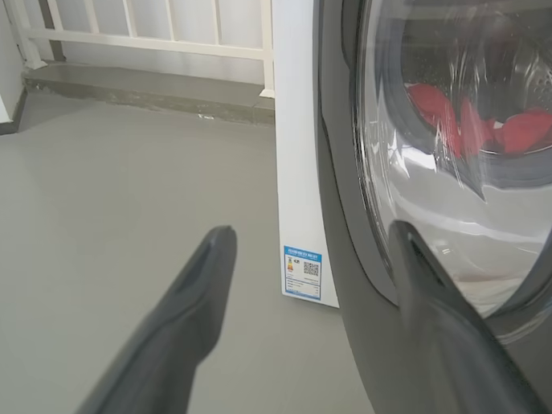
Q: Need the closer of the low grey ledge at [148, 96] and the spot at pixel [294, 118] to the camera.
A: the spot at pixel [294, 118]
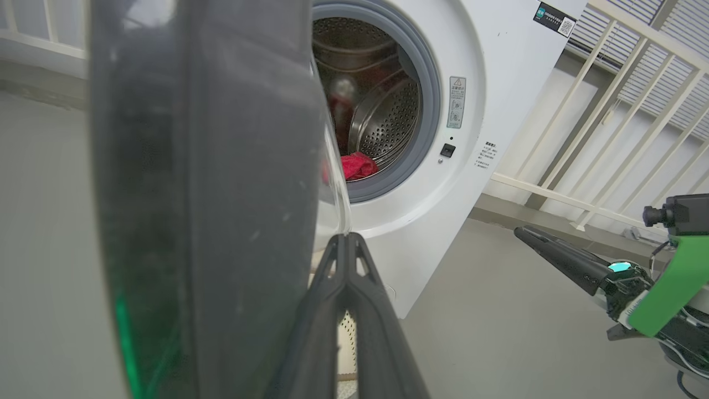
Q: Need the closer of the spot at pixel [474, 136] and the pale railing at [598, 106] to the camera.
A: the spot at pixel [474, 136]
